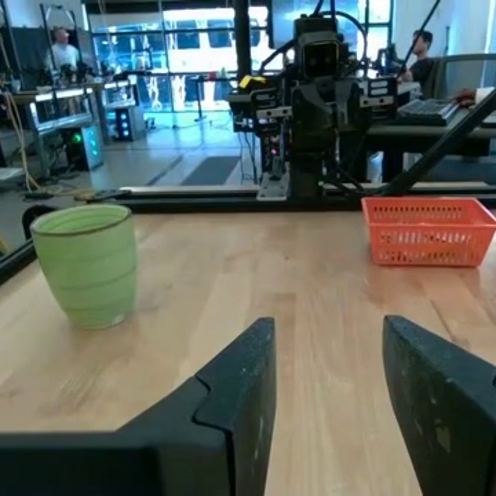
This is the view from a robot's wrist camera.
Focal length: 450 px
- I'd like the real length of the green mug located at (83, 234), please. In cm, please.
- Looks like 12.3 centimeters.
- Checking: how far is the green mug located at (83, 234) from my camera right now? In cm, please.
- That's 37.7 centimeters.
